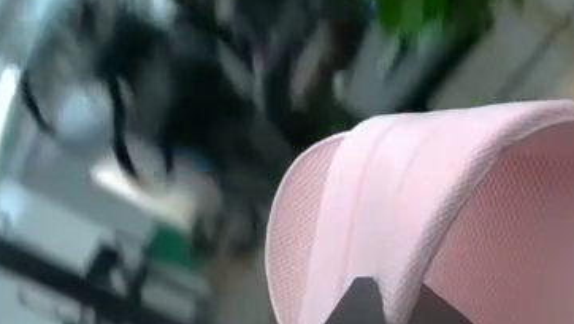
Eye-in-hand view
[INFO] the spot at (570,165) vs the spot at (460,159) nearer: the spot at (460,159)
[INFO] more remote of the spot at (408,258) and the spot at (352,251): the spot at (352,251)
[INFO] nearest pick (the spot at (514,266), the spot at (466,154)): the spot at (466,154)
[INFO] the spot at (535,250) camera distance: 14 centimetres
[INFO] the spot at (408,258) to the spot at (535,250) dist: 8 centimetres
